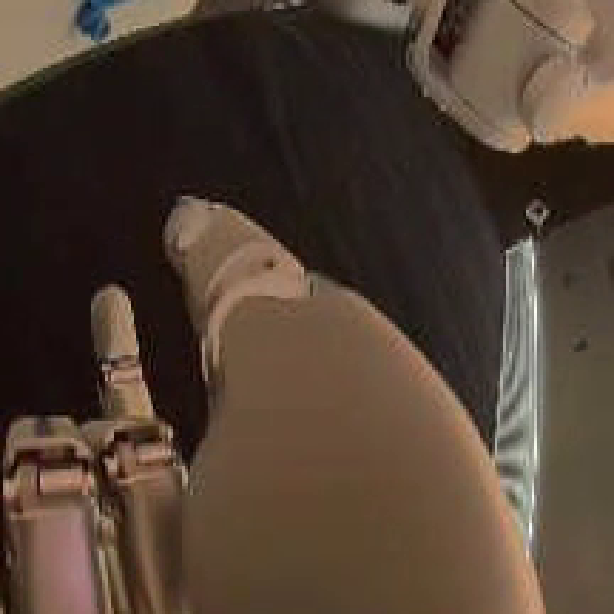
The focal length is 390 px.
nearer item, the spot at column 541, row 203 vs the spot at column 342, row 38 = spot at column 342, row 38
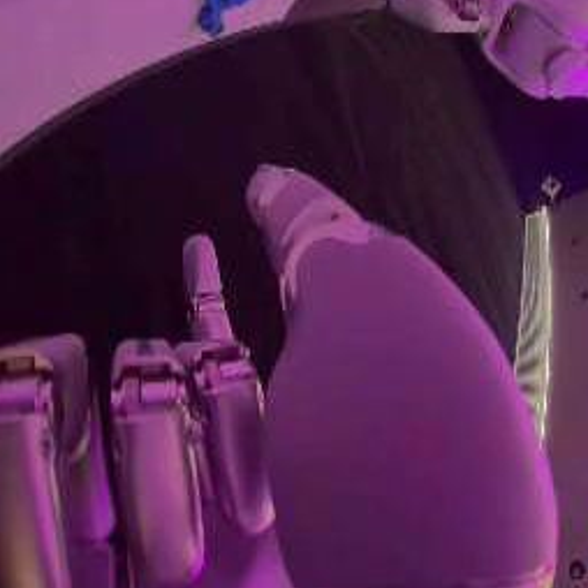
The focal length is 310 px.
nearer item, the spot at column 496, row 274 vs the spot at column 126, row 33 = spot at column 126, row 33
